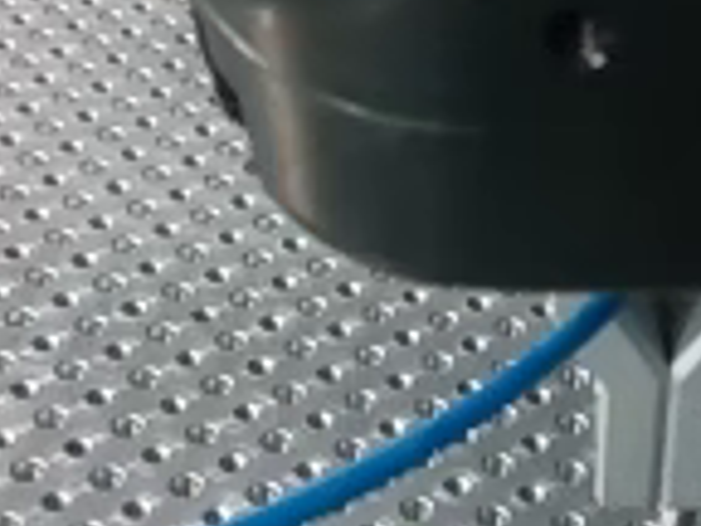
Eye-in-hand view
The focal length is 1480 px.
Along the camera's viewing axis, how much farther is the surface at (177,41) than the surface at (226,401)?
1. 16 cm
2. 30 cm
1. 16 cm
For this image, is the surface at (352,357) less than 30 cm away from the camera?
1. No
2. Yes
1. No
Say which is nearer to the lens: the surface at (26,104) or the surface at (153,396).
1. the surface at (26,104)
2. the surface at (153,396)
2. the surface at (153,396)
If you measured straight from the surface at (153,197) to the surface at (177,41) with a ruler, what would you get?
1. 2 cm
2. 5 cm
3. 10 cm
3. 10 cm
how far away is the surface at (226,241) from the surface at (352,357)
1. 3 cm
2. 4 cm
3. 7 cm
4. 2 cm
3. 7 cm
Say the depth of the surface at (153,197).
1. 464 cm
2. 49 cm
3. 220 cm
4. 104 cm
2. 49 cm
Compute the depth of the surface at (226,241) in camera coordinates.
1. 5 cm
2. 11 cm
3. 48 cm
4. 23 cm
3. 48 cm
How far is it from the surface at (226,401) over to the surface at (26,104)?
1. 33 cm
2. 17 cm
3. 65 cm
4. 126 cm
2. 17 cm
